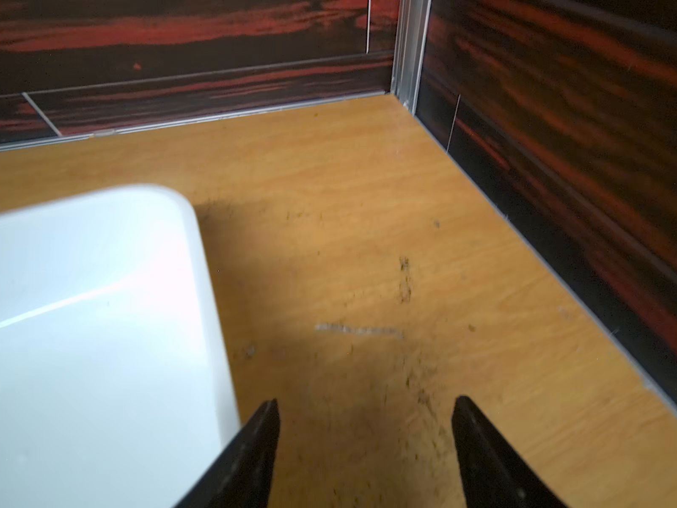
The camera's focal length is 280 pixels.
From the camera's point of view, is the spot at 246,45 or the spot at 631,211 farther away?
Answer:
The spot at 246,45.
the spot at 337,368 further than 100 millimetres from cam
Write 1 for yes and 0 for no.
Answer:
1
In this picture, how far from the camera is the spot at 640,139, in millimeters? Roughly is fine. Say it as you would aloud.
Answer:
One hundred eighty-three millimetres.
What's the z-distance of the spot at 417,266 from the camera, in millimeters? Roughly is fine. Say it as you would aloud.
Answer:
Two hundred forty-two millimetres.
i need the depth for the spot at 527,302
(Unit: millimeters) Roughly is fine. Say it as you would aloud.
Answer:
Two hundred sixteen millimetres.
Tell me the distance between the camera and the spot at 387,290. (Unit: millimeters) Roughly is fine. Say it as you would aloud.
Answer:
Two hundred twenty-nine millimetres.
